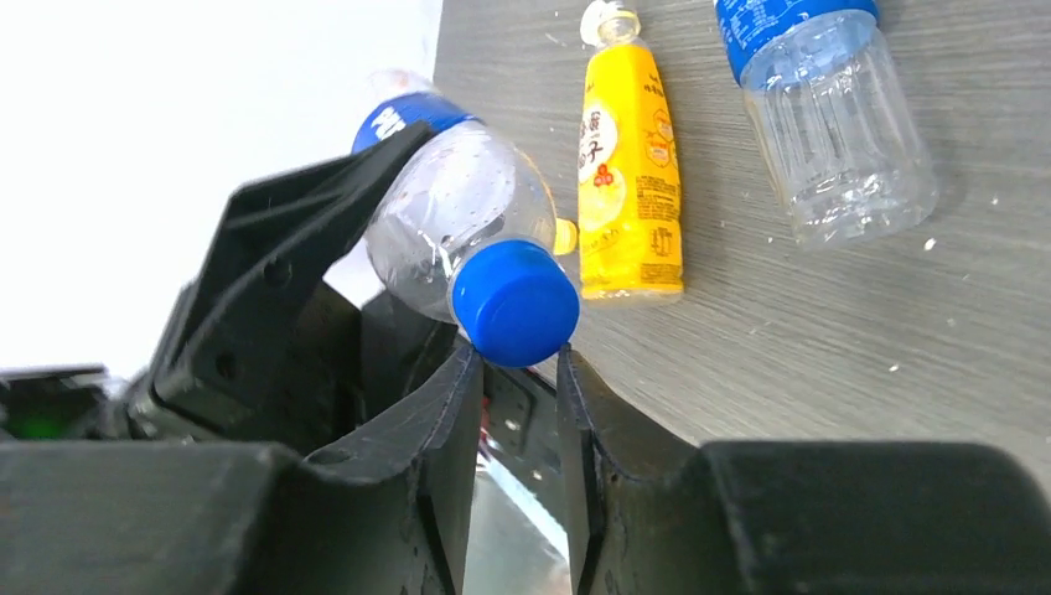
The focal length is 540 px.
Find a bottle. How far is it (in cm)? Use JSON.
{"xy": [812, 65], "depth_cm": 24.5}
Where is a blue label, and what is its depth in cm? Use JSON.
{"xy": [414, 108], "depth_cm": 21.5}
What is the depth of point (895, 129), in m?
0.229
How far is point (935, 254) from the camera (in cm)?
25.1
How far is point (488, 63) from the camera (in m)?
0.571
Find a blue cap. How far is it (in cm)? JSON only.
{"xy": [516, 300], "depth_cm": 13.4}
